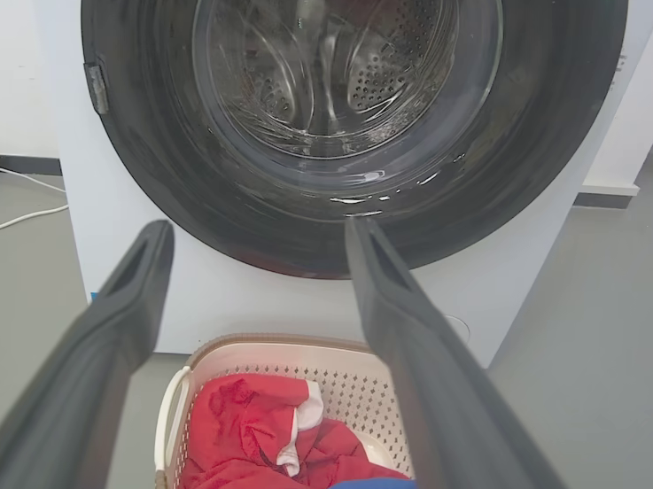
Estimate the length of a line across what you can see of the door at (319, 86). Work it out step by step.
Actual size: about 48.8 cm
Opposite edges: (89, 86), (606, 86)
Apparent size = 606 - 89 = 517 px
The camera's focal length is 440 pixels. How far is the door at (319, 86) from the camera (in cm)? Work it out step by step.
Distance = focal length * actual size / apparent size = 440 * 48.8 / 517 = 41.5 cm
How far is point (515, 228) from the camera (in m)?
0.537
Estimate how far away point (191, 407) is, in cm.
50.3
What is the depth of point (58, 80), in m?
0.446
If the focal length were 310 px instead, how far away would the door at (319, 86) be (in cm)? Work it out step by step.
Distance = focal length * actual size / apparent size = 310 * 48.8 / 517 = 29.3 cm
